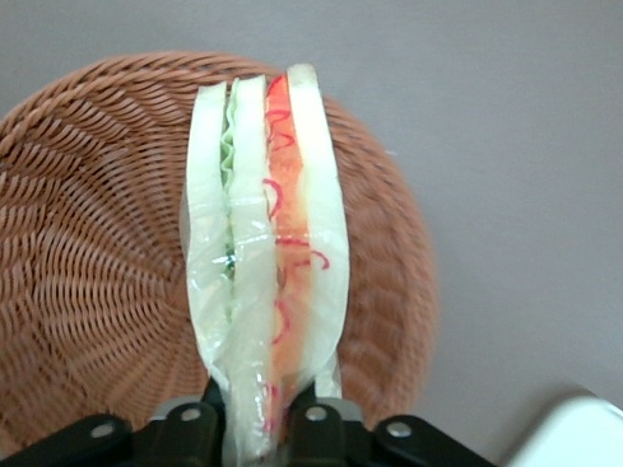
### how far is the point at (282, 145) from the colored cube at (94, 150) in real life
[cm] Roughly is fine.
colored cube not found

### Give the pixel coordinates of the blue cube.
not in the image

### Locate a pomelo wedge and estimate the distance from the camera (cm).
no pomelo wedge visible

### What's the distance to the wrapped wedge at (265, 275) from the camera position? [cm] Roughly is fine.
13 centimeters

